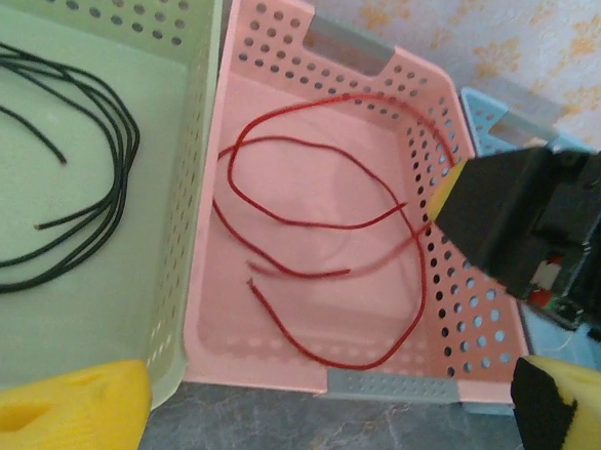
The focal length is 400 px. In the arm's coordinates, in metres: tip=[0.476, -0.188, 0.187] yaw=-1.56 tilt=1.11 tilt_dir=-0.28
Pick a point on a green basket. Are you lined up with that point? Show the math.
Green basket: at (195, 188)
Where the gripper would land if lowered straight down: (178, 443)
Offset right in the image ≈ -0.028 m, after correcting for the viewing angle (in raw pixels, the point is right of the landing spot)
Offset up in the image ≈ 0.109 m
Image right, in the arm's axes = (cos(yaw), sin(yaw)) = (cos(-1.56), sin(-1.56)) = (0.011, -1.000)
Image up, in the arm's axes = (-sin(yaw), cos(yaw)) = (1.000, 0.011)
Move = offset right × image right + offset up × image up = -0.028 × (0.011, -1.000) + 0.109 × (1.000, 0.011) = (0.109, 0.029) m
New position = tip + move = (0.476, -0.188) + (0.109, 0.029) = (0.585, -0.159) m
Length of the move = √(0.109² + 0.029²) = 0.113 m
Lined up (within 0.02 m)? 0.113 ≥ 0.02, so no
